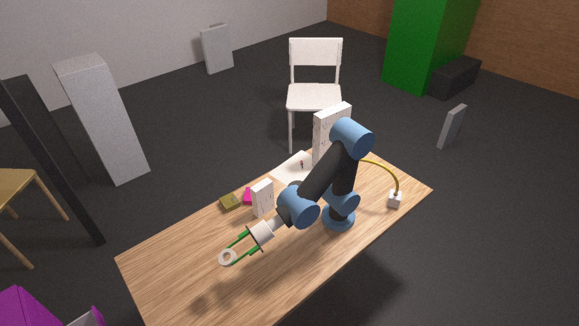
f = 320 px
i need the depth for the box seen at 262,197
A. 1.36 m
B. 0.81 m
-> A.
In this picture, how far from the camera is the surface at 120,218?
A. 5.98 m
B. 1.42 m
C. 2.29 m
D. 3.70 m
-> C.
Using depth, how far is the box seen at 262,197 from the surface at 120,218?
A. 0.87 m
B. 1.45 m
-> B.
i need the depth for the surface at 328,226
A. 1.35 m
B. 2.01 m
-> A.
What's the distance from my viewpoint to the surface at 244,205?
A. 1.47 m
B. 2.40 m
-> A.
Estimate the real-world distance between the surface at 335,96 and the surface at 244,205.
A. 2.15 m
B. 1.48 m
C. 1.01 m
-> B.
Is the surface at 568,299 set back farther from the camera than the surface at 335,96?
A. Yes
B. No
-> B.
